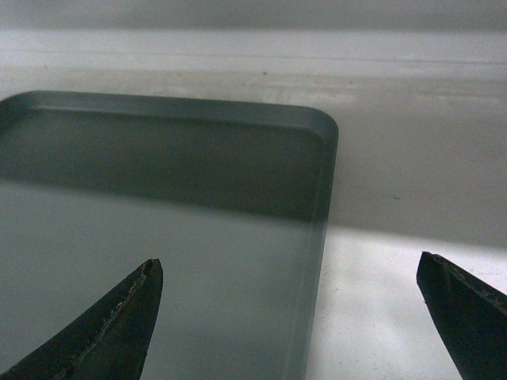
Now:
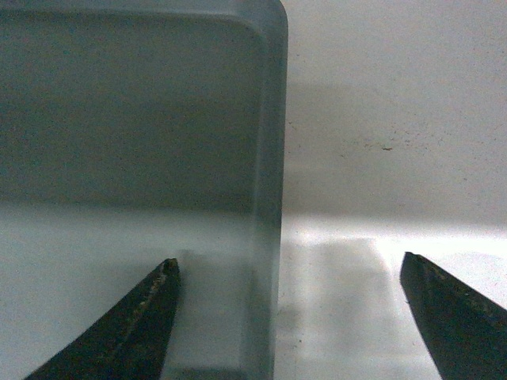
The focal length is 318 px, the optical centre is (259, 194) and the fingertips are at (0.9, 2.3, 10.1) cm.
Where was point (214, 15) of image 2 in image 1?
[295, 126]
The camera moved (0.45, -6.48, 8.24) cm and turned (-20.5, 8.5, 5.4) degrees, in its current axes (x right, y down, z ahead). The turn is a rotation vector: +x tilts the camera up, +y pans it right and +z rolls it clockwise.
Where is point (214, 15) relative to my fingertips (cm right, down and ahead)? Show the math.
In image 1: (295, 126)
Lens distortion: small
Without the rotation = (295, 126) rotated by (20.5, -8.5, -5.4) degrees = (236, -10)
Disparity in y = -10 - 15 = -25 px
Pixels from centre = -10 - 194 = -204 px
Depth = (focal length * move down - pixels from centre * move ahead) / disparity = (318 * (-6.48) - (-204) * 8.24) / (-25) = (-2060.64 - (-1680.96)) / (-25) = -379.68 / (-25) = 15.2 cm
Right of the camera: about -2.2 cm
Down from the camera: about -8.7 cm
Offset = (right, down, depth) - fingertips = (-2.2, -8.7, 15.2) - (0.9, 2.3, 10.1) = (-3.1, -11.0, 5.1) cm
Between the fingers? no
